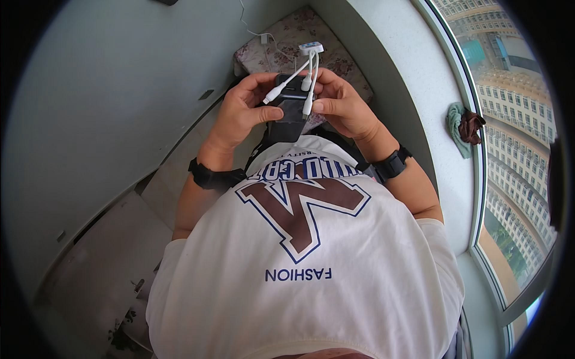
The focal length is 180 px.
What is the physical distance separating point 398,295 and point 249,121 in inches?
10.61

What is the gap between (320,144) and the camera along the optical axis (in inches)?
15.22

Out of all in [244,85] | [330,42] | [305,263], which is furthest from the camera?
[330,42]

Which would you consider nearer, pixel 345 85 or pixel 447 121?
pixel 345 85

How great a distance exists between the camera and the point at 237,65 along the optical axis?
0.711m

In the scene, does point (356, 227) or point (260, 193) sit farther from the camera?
point (260, 193)

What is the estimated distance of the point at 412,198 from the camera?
0.246 metres

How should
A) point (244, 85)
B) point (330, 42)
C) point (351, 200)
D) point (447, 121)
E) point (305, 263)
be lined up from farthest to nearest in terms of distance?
1. point (330, 42)
2. point (447, 121)
3. point (244, 85)
4. point (351, 200)
5. point (305, 263)

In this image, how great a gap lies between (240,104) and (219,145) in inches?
2.69

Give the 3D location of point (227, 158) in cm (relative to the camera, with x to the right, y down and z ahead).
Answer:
(-9.1, -4.6, 29.3)

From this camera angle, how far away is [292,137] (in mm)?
319

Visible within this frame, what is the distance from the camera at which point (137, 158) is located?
3.000 ft

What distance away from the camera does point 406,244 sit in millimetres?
161

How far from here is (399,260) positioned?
15.2cm

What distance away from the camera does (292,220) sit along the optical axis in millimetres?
199

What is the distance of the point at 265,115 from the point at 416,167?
0.825 ft

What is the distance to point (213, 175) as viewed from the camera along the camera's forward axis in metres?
0.280

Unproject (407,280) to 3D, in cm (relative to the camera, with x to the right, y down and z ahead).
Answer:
(12.7, 9.6, 13.7)

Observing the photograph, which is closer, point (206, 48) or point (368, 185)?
point (368, 185)

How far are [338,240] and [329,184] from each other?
0.230 feet

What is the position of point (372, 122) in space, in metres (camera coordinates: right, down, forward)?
(0.134, -0.095, 0.238)

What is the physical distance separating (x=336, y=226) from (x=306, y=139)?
0.269 meters

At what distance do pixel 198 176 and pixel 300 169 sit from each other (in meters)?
0.165
